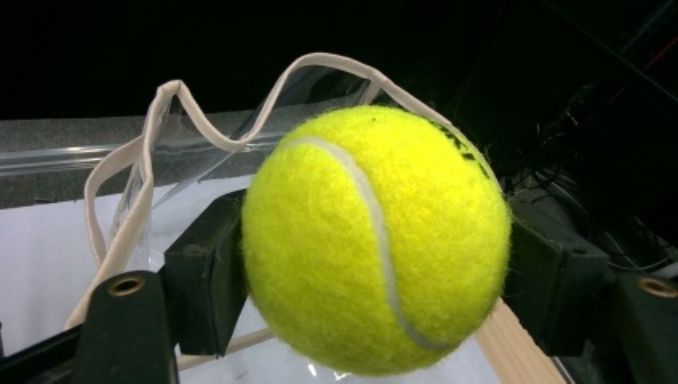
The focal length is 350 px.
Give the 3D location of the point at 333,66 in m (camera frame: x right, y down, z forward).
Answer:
(-0.004, -0.102, 0.283)

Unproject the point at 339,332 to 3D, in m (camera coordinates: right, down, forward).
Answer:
(0.000, 0.027, 0.068)

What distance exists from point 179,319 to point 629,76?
1.120 m

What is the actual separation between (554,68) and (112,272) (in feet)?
4.837

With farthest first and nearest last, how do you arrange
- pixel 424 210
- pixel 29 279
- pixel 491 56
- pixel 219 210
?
1. pixel 491 56
2. pixel 29 279
3. pixel 219 210
4. pixel 424 210

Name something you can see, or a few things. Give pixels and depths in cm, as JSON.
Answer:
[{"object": "tennis ball", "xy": [376, 240], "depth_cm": 6.3}]

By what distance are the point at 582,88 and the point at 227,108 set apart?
1.474 meters

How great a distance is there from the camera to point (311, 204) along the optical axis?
0.218 feet

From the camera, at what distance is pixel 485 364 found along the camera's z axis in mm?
374

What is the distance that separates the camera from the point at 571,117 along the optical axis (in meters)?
1.558

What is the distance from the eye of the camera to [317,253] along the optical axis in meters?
0.066

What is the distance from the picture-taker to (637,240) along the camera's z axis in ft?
4.993

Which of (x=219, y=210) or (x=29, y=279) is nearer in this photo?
(x=219, y=210)

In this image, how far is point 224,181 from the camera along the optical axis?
1.426 ft

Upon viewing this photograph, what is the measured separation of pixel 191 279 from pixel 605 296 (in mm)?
81

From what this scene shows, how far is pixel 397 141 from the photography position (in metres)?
0.070

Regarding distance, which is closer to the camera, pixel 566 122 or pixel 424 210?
pixel 424 210

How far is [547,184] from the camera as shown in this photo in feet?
5.471
